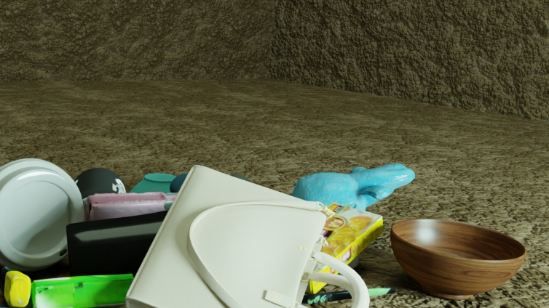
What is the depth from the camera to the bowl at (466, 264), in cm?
78.5
